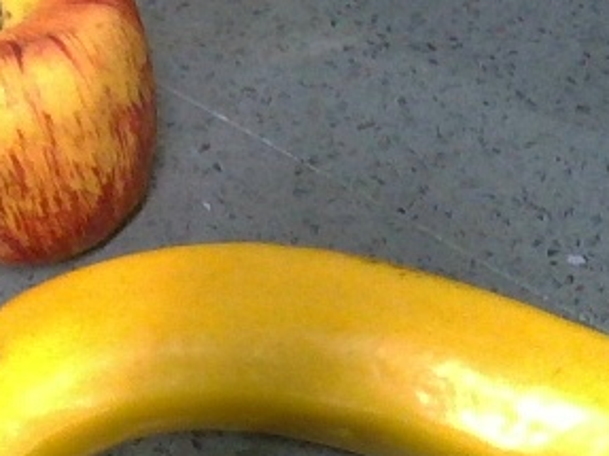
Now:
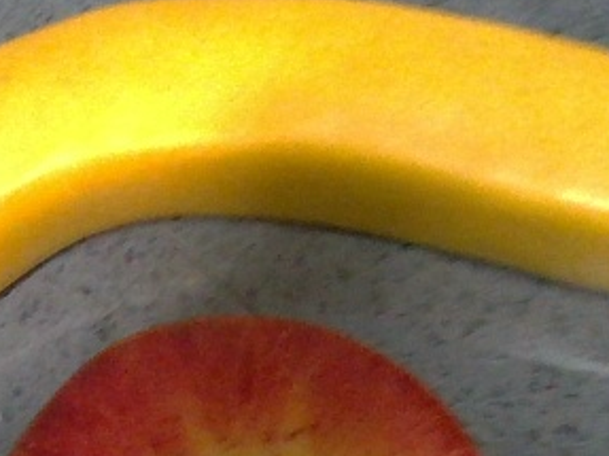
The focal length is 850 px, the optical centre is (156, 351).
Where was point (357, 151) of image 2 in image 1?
out of view
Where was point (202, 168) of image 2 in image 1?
out of view
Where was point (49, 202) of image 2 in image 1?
out of view
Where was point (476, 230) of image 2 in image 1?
out of view
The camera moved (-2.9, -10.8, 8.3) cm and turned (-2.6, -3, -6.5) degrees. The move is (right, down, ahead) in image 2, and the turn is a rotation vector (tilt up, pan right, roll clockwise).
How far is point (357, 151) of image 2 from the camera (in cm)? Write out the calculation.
Match in image 1: out of view, so can't triangulate
Depth ≈ 14.5 cm
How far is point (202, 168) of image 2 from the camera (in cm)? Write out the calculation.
Match in image 1: out of view, so can't triangulate
Depth ≈ 15.5 cm
